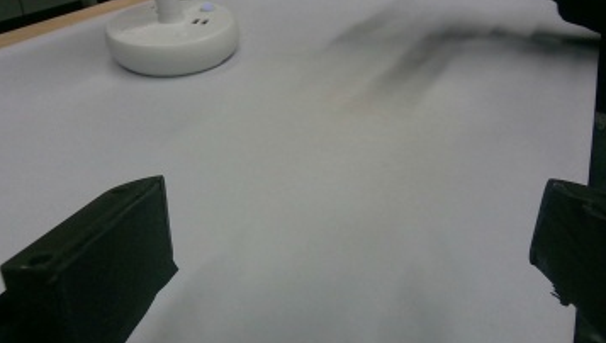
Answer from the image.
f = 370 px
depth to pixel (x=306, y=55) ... 36 centimeters.
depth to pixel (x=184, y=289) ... 17 centimeters.
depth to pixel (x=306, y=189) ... 22 centimeters.
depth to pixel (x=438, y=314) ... 16 centimeters.
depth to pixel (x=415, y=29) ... 40 centimeters.
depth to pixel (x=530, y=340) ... 15 centimeters.
